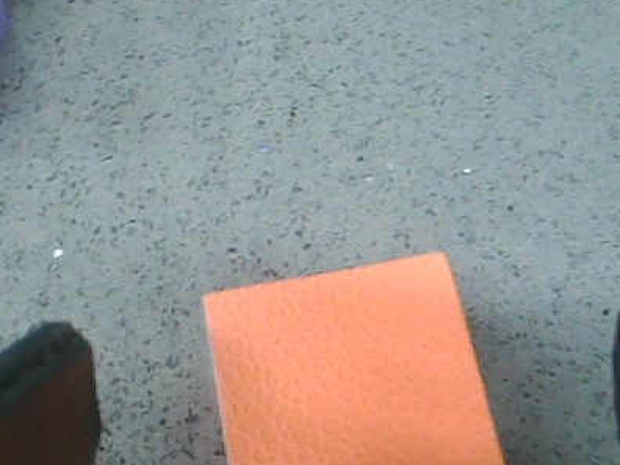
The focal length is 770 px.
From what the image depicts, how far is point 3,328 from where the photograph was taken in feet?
0.763

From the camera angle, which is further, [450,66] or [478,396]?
[450,66]

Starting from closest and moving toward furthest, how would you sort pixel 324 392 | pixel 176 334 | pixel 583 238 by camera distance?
pixel 324 392 → pixel 176 334 → pixel 583 238

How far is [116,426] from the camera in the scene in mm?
224

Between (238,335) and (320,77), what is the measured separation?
0.134 meters

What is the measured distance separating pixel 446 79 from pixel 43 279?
15.7 centimetres

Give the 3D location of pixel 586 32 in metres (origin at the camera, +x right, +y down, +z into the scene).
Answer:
(0.110, -0.080, 0.299)

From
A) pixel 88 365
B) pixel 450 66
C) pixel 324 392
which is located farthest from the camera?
pixel 450 66

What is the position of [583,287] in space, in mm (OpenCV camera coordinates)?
(91, 18, 254)

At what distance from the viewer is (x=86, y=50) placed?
27.5 cm

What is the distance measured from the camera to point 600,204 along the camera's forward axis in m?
0.267

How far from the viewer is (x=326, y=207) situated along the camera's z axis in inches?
10.16

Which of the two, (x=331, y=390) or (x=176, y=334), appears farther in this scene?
(x=176, y=334)

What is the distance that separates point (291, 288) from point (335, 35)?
5.55 inches

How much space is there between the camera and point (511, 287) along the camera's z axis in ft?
0.826

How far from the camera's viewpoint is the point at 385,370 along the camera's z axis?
17.1 cm

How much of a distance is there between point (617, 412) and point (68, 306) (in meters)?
0.175

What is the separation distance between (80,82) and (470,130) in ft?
0.455

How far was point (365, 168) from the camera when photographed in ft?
0.871

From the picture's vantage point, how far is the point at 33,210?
248 mm

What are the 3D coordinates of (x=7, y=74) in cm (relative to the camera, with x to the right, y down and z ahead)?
(-10.3, -5.4, 26.7)

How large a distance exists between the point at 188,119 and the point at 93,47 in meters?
0.045
